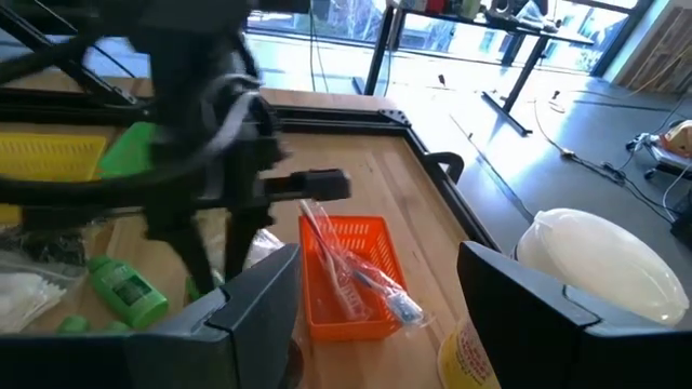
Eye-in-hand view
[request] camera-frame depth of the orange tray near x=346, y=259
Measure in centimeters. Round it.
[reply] approx. 42 cm
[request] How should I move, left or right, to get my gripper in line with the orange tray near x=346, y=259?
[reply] left
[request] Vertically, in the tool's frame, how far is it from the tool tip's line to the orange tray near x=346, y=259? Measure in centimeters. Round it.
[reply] 17 cm down
